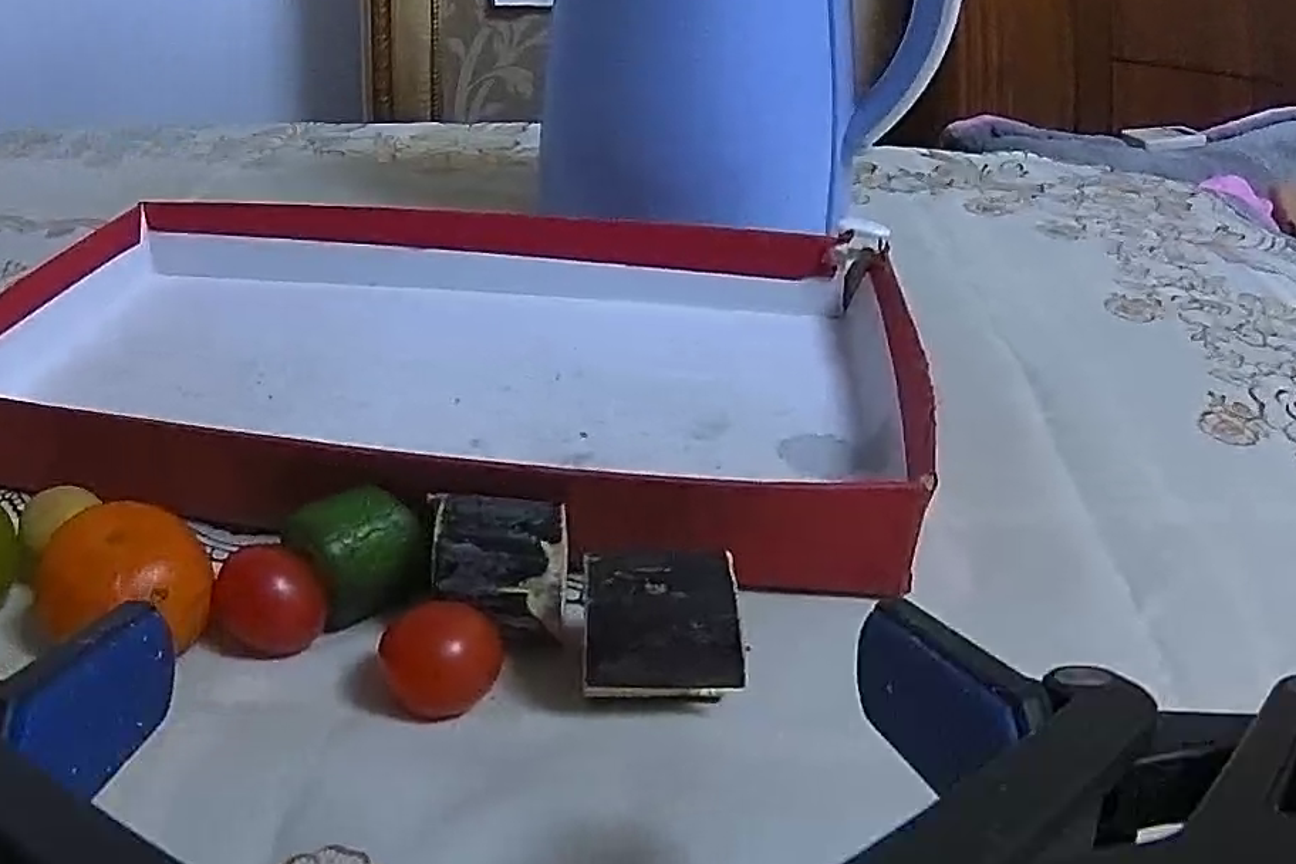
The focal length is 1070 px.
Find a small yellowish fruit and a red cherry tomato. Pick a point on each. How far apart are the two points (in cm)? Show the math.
Small yellowish fruit: pixel (50, 503), depth ≈ 26.1 cm
Red cherry tomato: pixel (438, 651), depth ≈ 22.3 cm
Offset across the image ≈ 11.0 cm
Depth offset = 26.1 - 22.3 = 3.8 cm
Distance = sqrt(offset across the image^2 + depth offset^2) = sqrt(11.0^2 + 3.8^2) = 11.6 cm
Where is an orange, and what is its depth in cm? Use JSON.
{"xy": [114, 554], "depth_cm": 23.2}
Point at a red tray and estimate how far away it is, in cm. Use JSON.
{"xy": [698, 388], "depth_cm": 37.2}
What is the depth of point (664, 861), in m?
0.187
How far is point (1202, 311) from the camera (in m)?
0.448
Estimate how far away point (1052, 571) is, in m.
0.271
